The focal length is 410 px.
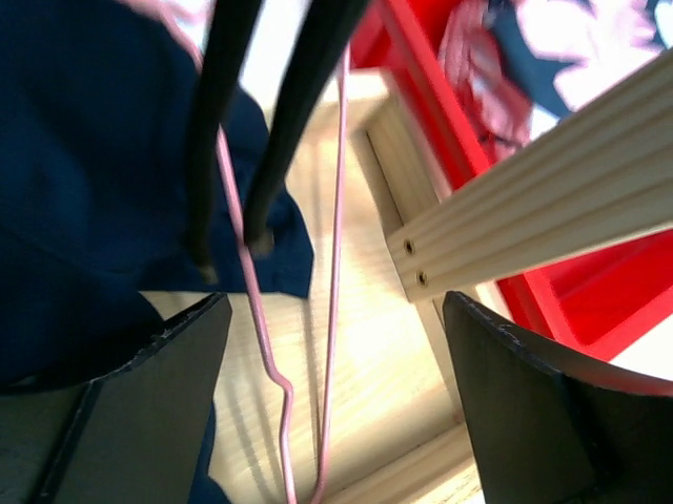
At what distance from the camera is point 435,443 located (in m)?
0.23

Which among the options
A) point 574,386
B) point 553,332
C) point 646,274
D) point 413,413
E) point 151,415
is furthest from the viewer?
point 646,274

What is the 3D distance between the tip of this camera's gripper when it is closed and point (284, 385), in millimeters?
88

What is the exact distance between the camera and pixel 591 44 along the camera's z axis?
283mm

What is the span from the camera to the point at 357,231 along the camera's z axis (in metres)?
0.27

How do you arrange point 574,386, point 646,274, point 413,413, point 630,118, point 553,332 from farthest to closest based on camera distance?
point 646,274
point 413,413
point 553,332
point 630,118
point 574,386

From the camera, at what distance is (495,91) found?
0.934 feet

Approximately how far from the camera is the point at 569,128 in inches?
5.70

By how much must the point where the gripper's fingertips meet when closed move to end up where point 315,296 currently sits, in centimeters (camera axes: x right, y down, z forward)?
(-1.3, 1.0, 9.9)

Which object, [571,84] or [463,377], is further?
[571,84]

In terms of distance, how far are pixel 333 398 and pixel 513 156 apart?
6.26 inches

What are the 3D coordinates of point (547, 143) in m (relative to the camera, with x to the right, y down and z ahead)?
(0.078, -0.041, 0.155)

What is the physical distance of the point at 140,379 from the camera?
8.4 cm

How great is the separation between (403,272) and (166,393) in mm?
189

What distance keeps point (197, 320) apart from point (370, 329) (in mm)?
153

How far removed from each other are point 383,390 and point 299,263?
9.2cm

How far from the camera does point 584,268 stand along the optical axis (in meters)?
0.33

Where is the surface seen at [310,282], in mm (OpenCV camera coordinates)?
(-18, 19, 245)

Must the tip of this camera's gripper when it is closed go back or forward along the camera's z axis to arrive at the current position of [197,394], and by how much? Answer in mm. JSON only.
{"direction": "back", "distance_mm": 33}

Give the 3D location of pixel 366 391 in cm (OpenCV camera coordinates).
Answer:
(1.5, 8.3, 24.2)

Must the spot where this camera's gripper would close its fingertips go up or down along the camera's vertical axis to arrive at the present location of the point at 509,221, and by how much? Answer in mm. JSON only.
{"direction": "up", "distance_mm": 31}

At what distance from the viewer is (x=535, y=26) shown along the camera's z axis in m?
0.28

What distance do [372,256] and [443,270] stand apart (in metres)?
0.05

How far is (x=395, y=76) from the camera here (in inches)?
10.06

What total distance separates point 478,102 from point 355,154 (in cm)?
9.8

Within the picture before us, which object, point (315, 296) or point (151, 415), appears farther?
point (315, 296)

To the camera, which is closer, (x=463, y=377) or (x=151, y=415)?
(x=151, y=415)
